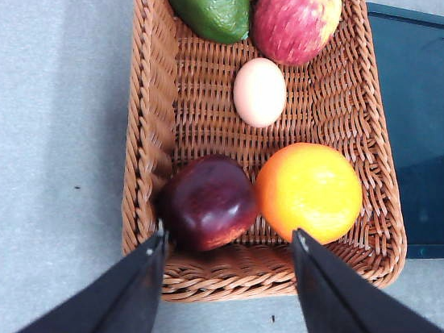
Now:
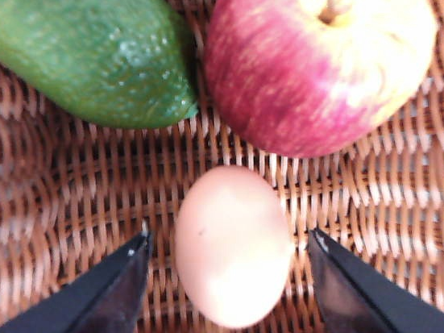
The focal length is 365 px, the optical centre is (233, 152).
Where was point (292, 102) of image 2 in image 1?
[292, 14]
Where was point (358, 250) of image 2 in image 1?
[316, 124]
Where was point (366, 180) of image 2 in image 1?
[320, 89]
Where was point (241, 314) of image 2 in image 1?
[264, 113]
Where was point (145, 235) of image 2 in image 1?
on the gripper
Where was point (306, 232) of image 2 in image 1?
[290, 117]
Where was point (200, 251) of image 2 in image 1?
[248, 83]
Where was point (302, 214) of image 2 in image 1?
[288, 105]
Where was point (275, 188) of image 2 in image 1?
hidden
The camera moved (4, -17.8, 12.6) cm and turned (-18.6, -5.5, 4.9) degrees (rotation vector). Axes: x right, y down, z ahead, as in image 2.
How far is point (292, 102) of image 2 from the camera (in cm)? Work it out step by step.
In image 1: (292, 14)
Lens distortion: small
Corrected for the turn = (292, 14) rotated by (18.6, 5.5, -4.9) degrees = (325, -160)
Shift in y = -160 - 102 = -262 px
Pixels from centre = -160 - 152 = -312 px
Depth = (focal length * move down - pixels from centre * move ahead) / shift = (365 * (-17.8) - (-312) * 12.6) / (-262) = (-6497 - (-3931.2)) / (-262) = -2565.8 / (-262) = 9.8 cm
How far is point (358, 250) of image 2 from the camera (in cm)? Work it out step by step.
In image 1: (316, 124)
Lens distortion: small
Corrected for the turn = (316, 124) rotated by (18.6, 5.5, -4.9) degrees = (355, -15)
Shift in y = -15 - 250 = -265 px
Pixels from centre = -15 - 152 = -167 px
Depth = (focal length * move down - pixels from centre * move ahead) / shift = (365 * (-17.8) - (-167) * 12.6) / (-265) = (-6497 - (-2104.2)) / (-265) = -4392.8 / (-265) = 16.6 cm
